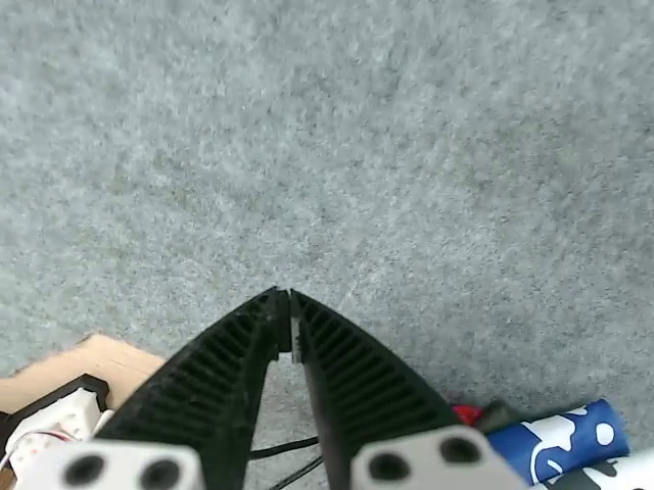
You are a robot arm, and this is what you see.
Question: How much distance separates the camera from the spot at pixel [157, 221] (mm)?
Answer: Roughly 226 mm from the viewpoint.

Question: How much distance separates the camera from the tan board at [91, 359] (mm)?
Answer: Roughly 257 mm from the viewpoint.

Question: How much distance separates the camera from the spot at pixel [135, 364] (mm)?
Answer: Roughly 258 mm from the viewpoint.

Question: How much distance separates the camera from the spot at pixel [103, 475] (mm)?
Answer: Roughly 71 mm from the viewpoint.

Question: How much distance separates the camera from the spot at pixel [593, 366] (mm)?
Answer: Roughly 258 mm from the viewpoint.

Question: How much distance separates the camera from the spot at pixel [304, 243] (mm)?
Answer: Roughly 233 mm from the viewpoint.

Question: distance camera the spot at pixel [391, 393]
[mm]
Answer: Estimated at 92 mm.

Question: Depth to the spot at pixel [339, 27], please. [mm]
Answer: Maybe 188 mm.

